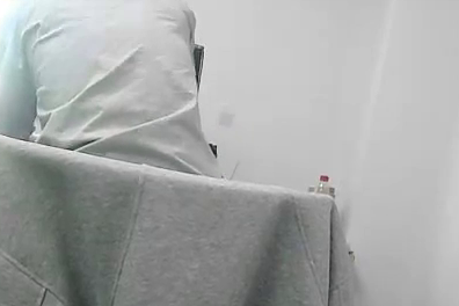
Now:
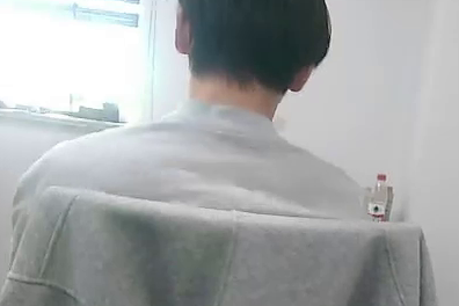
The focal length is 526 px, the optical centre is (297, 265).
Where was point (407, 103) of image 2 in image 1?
[350, 108]
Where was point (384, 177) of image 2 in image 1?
[326, 179]
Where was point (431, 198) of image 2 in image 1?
[370, 202]
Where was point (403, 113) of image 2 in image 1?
[346, 116]
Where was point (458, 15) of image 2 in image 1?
[401, 26]
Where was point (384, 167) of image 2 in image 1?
[327, 170]
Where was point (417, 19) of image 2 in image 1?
[362, 26]
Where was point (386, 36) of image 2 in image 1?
[332, 40]
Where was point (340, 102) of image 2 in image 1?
[285, 102]
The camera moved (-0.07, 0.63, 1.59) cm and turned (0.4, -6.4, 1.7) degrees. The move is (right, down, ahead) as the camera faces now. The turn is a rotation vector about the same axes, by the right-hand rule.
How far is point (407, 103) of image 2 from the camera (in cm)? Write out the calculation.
Match in image 1: (350, 108)
Lens distortion: small
With the camera's turn undone = (350, 108) rotated by (-0.4, 6.4, -1.7) degrees = (405, 107)
Disparity in y = 107 - 103 = 4 px, too small to triangulate
Estimated depth ≈ 221.3 cm
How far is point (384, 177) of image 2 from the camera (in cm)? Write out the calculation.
Match in image 1: (326, 179)
Lens distortion: small
With the camera's turn undone = (326, 179) rotated by (-0.4, 6.4, -1.7) degrees = (383, 180)
Disparity in y = 180 - 177 = 3 px, too small to triangulate
Estimated depth ≈ 227.7 cm
